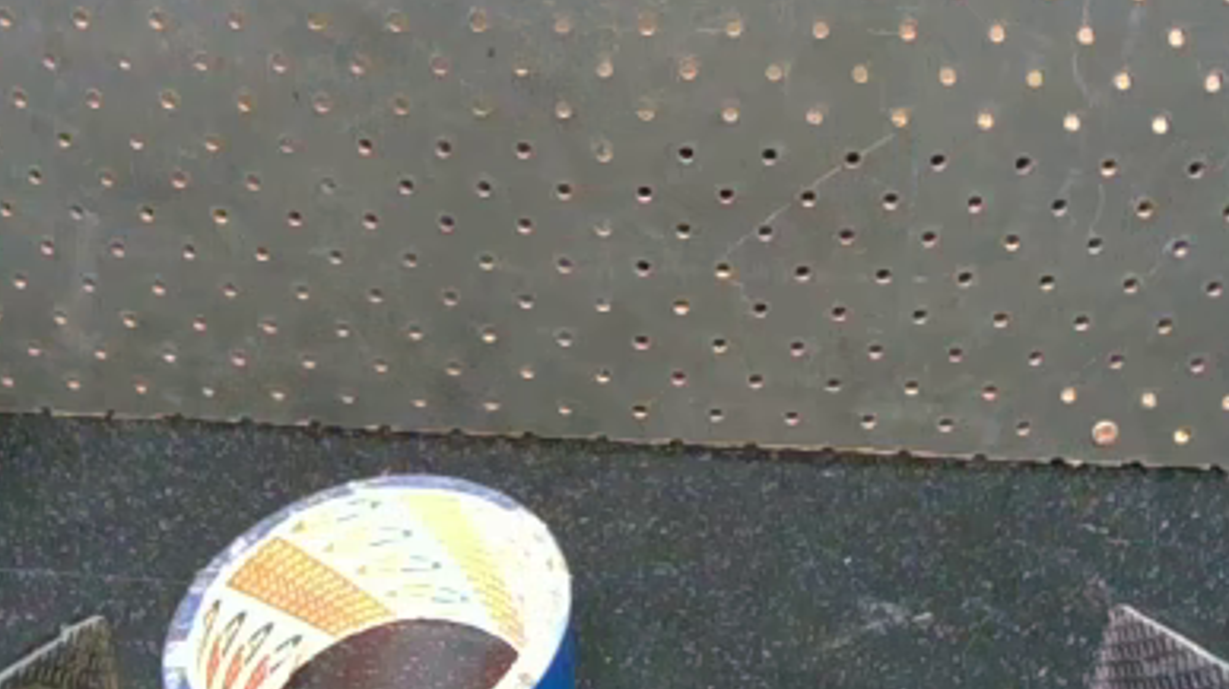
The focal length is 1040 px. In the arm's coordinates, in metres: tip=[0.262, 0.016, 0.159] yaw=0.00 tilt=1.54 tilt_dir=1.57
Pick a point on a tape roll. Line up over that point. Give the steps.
Tape roll: at (369, 674)
Where the gripper would land: below the picture
Offset right in the picture ≈ -0.067 m
Offset up in the picture ≈ 0.120 m
Picture right, in the arm's axes = (cos(yaw), sin(yaw)) = (cos(0.00), sin(0.00)) = (1.000, 0.000)
Picture up, in the arm's axes = (-sin(yaw), cos(yaw)) = (0.000, 1.000)
Move = offset right × picture right + offset up × picture up = -0.067 × (1.000, 0.000) + 0.120 × (0.000, 1.000) = (-0.067, 0.120) m
Target = tip + move = (0.262, 0.016) + (-0.067, 0.120) = (0.195, 0.136) m
Length of the move = √((-0.067)² + 0.120²) = 0.137 m
Lined up before moving (within 0.02 m)? 0.137 ≥ 0.02, so no
